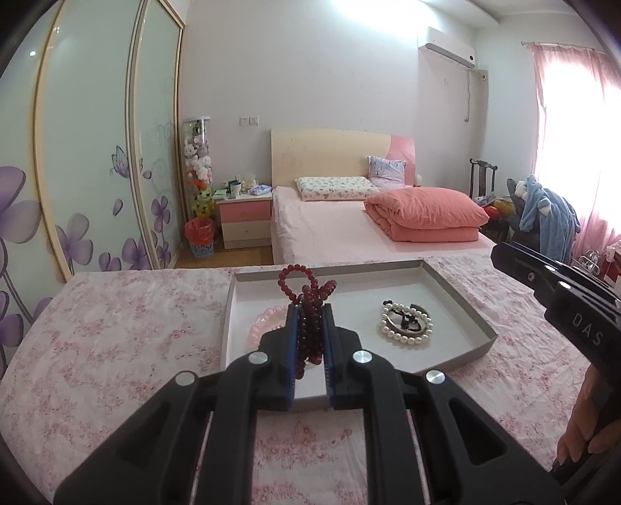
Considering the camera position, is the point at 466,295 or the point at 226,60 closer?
the point at 466,295

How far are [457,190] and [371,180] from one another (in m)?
1.46

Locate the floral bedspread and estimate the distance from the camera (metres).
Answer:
[117, 330], 0.252 metres

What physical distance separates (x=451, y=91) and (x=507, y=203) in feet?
5.06

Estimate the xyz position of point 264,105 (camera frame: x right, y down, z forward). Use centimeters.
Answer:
(-41.3, -135.8, 185.5)

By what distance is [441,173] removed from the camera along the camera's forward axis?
8.131ft

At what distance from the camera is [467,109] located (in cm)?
213.2

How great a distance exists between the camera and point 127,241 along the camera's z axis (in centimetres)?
110.2

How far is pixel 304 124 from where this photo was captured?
2.01m

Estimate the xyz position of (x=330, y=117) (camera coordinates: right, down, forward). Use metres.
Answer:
(0.203, -1.302, 2.018)

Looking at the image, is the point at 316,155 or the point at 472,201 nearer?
the point at 472,201

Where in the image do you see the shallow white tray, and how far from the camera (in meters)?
(365,291), 0.368 meters

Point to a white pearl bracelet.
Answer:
[406,326]

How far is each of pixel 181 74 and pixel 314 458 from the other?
2604 millimetres

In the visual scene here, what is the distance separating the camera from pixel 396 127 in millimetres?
2152

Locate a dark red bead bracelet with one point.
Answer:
[309,295]

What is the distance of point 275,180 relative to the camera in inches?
83.35

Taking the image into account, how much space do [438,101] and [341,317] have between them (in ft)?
9.61

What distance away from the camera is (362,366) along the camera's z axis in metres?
0.07

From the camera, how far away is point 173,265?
1.76 m

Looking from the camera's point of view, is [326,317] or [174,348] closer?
[326,317]
